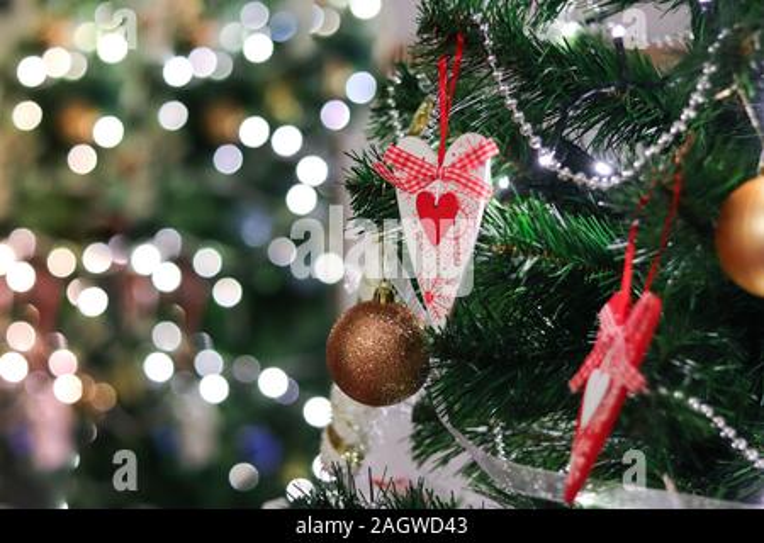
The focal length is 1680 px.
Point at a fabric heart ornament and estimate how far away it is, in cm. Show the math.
Position in the image: (440, 211)
Edge pixels: (438, 326), (460, 136)
Size in the image = √((460 − 438)² + (326 − 136)²) = 191 px
Actual size ≈ 11.2 cm
Distance = focal length × actual size / size in the image = 1680 × 11.2 / 191 = 98.5 cm
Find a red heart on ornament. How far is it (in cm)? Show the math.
Position in the image: (437, 214)
Edge pixels: (433, 194), (435, 245)
Size in the image = √((435 − 433)² + (245 − 194)²) = 51 px
Actual size ≈ 3.0 cm
Distance = focal length × actual size / size in the image = 1680 × 3.0 / 51 = 98.8 cm
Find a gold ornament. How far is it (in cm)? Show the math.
Position in the image: (377, 352)
Edge pixels: (377, 289), (381, 406)
Size in the image = √((381 − 377)² + (406 − 289)²) = 117 px
Actual size ≈ 6.9 cm
Distance = focal length × actual size / size in the image = 1680 × 6.9 / 117 = 99.1 cm
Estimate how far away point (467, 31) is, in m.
0.99
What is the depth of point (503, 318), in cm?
96.6
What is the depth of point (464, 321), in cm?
94.5
